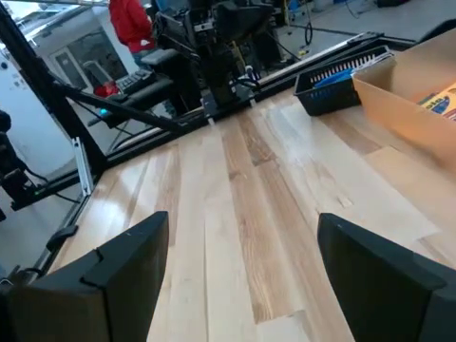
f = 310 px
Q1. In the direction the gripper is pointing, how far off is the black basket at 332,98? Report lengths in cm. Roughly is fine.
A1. 41 cm

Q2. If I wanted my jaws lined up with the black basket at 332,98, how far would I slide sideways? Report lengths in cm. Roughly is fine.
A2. Right: 18 cm

